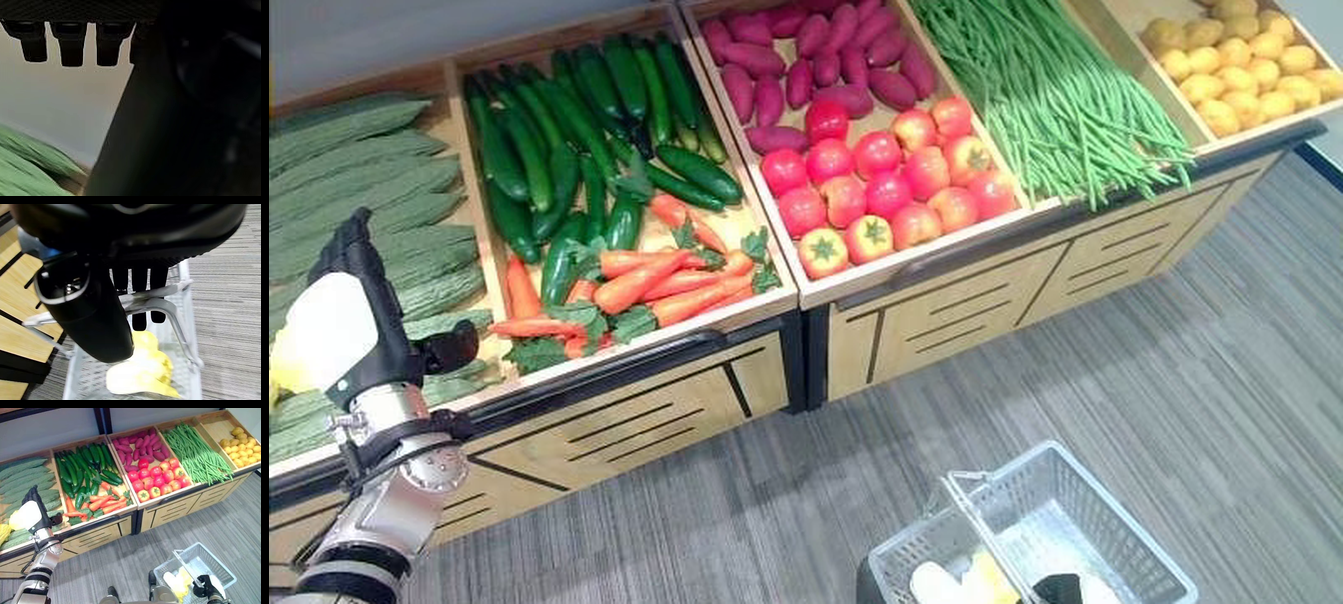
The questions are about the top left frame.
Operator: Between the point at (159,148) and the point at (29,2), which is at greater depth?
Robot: the point at (29,2)
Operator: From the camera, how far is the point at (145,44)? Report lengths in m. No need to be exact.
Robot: 0.06 m
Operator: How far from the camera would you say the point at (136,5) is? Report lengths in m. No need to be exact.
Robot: 0.07 m
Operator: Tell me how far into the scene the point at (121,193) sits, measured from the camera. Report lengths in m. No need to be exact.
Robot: 0.06 m
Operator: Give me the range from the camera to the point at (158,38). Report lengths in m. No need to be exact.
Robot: 0.06 m
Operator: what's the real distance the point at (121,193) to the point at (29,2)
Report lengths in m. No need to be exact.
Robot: 0.05 m
